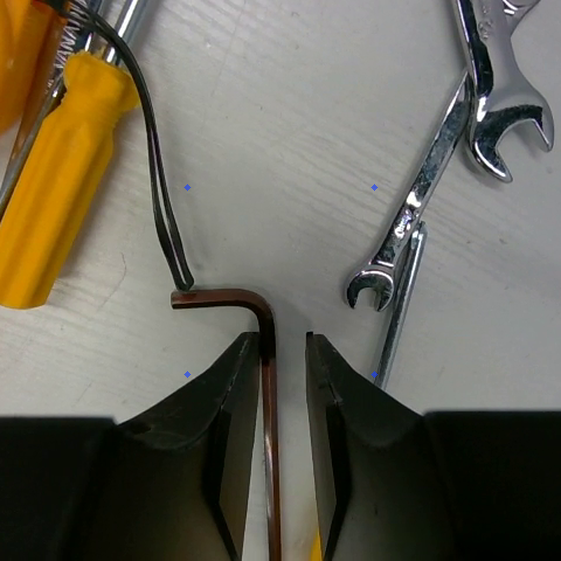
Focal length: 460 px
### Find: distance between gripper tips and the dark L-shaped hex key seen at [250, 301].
~1.7 centimetres.

